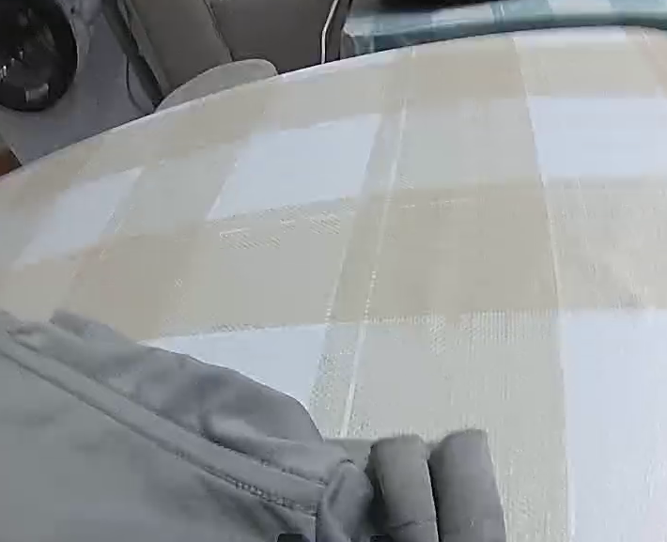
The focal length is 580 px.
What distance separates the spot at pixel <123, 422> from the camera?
168 millimetres
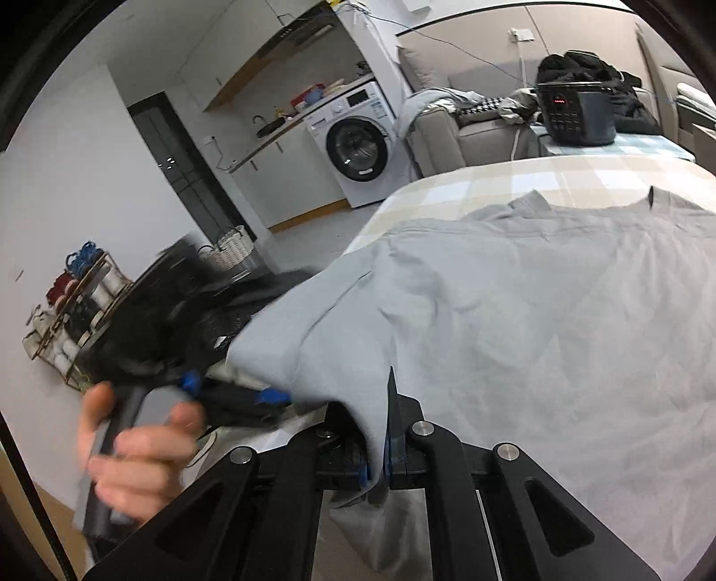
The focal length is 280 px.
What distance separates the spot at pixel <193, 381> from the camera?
132 millimetres
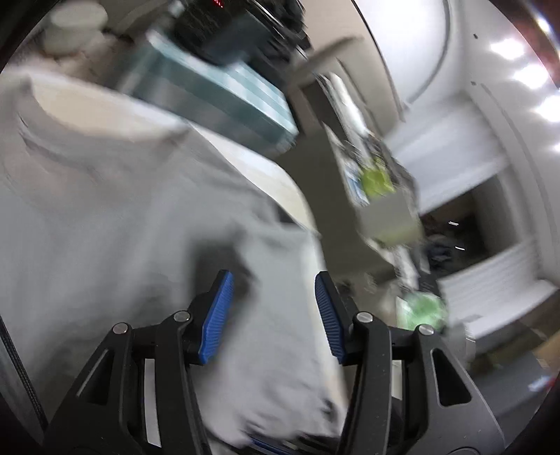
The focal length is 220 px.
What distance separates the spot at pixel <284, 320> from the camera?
214 millimetres
